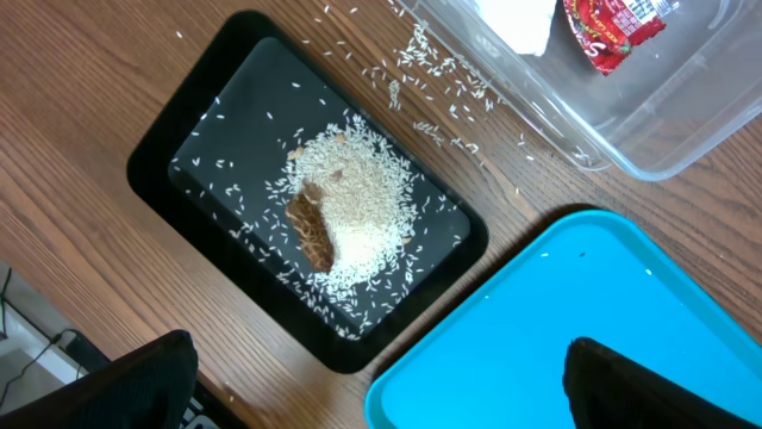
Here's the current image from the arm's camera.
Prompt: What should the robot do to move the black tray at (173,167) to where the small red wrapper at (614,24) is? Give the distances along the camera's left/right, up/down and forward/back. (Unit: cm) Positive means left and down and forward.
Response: -36.2, -9.4, -7.9

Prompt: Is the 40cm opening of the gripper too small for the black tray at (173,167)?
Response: no

